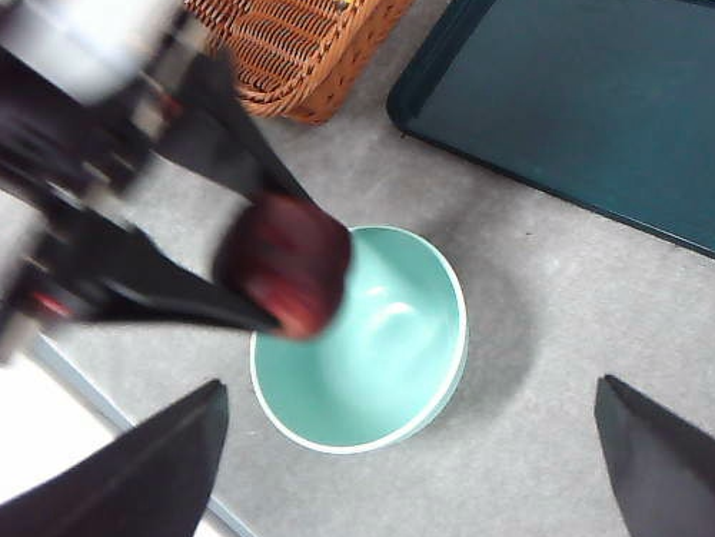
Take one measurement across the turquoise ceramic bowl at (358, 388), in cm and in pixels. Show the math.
Real size ≈ 12.6 cm
Edge pixels: (288, 436), (448, 264)
Apparent size = √((448 − 288)² + (436 − 264)²) = 235 px
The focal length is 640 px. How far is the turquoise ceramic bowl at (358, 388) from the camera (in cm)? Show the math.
Distance = focal length × real size ÷ apparent size = 640 × 12.6 ÷ 235 = 34.3 cm
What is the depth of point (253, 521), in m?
0.363
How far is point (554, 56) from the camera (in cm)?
41.9
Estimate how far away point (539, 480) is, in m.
0.321
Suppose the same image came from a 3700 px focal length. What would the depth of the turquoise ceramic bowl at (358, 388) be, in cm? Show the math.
Distance = focal length × real size ÷ apparent size = 3700 × 12.6 ÷ 235 = 198.4 cm
